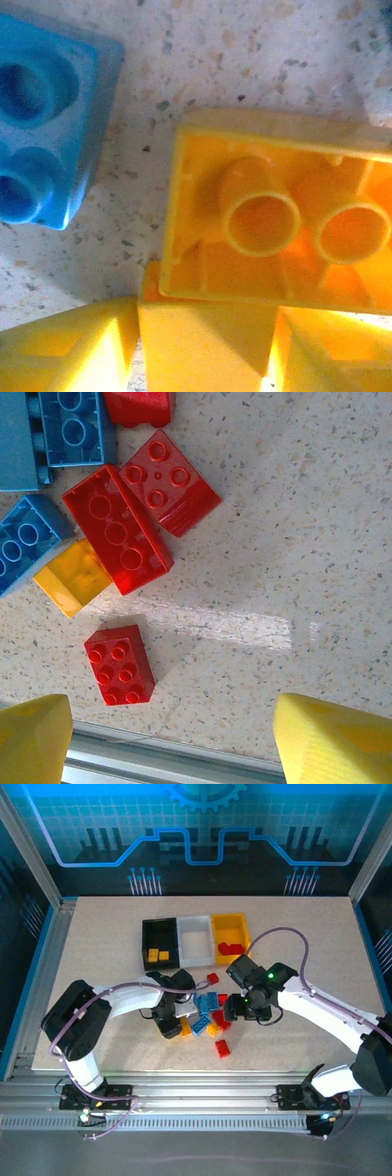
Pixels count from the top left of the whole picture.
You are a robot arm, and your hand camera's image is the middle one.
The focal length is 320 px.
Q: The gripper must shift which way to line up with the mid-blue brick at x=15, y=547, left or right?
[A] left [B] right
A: A
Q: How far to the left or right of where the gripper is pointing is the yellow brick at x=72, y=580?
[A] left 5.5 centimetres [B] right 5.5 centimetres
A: A
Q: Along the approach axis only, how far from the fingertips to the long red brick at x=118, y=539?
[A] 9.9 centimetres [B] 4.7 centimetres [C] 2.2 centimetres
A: A
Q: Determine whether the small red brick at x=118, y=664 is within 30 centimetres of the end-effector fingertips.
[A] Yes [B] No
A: A
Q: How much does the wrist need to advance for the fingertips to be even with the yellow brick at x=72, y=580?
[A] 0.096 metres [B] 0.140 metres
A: A
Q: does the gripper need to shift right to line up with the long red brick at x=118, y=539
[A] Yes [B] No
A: B
